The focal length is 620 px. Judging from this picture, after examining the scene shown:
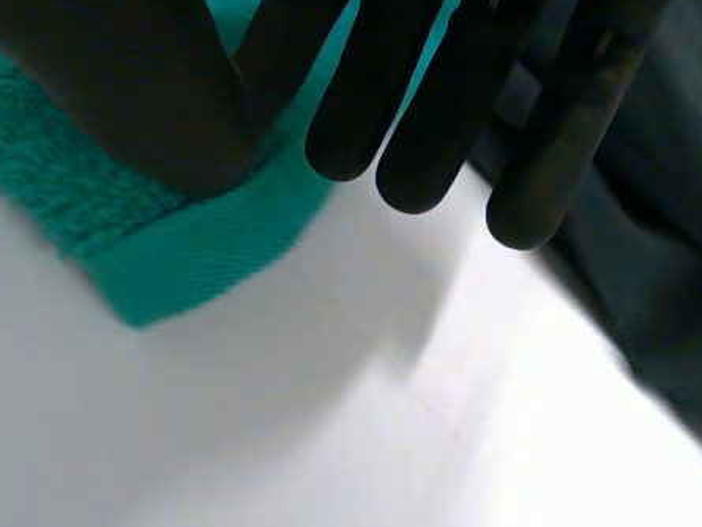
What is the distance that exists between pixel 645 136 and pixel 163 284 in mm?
145

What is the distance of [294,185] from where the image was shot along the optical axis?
15.9 cm

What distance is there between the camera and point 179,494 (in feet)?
0.366

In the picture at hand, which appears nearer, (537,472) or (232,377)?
(232,377)

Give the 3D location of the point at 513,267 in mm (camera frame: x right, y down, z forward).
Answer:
(54, 1, 209)

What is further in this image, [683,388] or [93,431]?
[683,388]

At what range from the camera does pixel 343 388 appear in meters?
0.145

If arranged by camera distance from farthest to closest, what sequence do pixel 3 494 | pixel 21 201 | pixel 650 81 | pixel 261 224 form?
pixel 650 81 → pixel 261 224 → pixel 21 201 → pixel 3 494

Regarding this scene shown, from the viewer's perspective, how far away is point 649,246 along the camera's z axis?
200 mm

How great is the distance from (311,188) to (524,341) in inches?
3.30

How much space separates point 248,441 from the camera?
0.124 metres

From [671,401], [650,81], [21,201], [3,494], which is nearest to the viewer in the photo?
[3,494]

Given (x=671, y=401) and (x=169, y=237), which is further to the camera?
(x=671, y=401)

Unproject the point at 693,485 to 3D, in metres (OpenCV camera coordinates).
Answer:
(0.113, 0.073, 0.211)

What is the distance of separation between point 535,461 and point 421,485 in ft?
0.141

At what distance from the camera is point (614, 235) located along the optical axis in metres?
0.201

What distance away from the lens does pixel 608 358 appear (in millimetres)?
217

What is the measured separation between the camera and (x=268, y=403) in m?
0.131

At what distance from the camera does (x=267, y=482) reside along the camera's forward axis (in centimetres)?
12.3

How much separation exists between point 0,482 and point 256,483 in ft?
0.146

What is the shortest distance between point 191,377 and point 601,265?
0.143m

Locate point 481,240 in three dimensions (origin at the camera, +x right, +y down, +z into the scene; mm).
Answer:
(43, -8, 206)

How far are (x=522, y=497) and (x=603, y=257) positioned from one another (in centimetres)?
8.5
